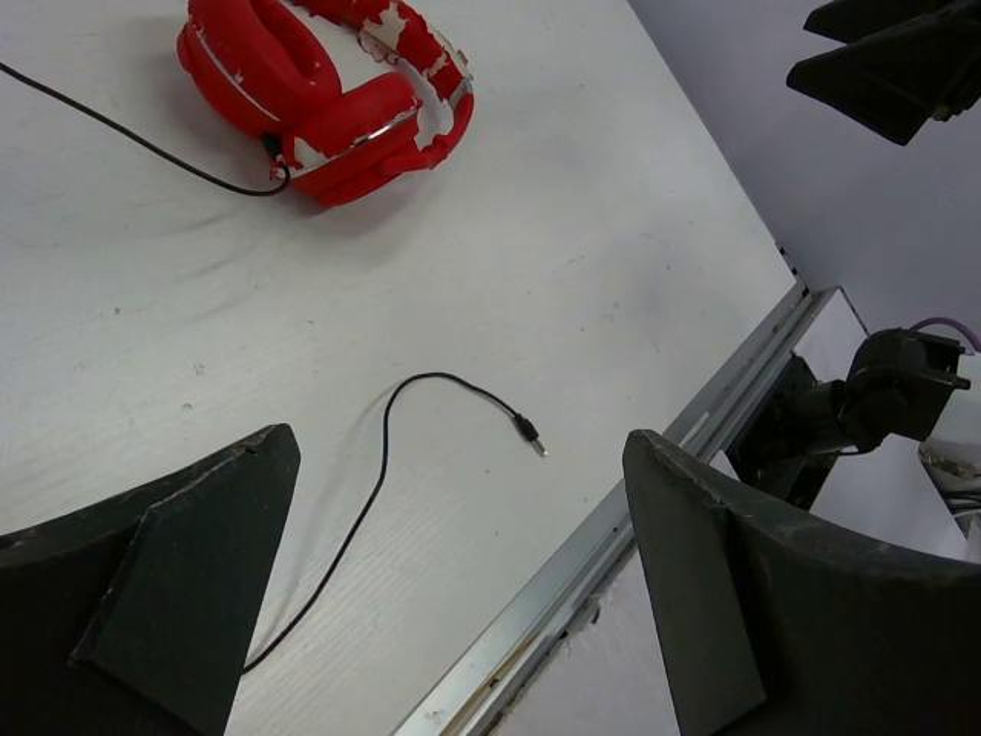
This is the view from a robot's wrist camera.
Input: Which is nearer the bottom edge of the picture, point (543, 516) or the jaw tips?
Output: Point (543, 516).
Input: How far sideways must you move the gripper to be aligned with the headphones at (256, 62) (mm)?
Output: 101mm left.
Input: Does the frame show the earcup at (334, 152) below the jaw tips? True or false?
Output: False.
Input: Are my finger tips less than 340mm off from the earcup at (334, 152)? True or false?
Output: True.
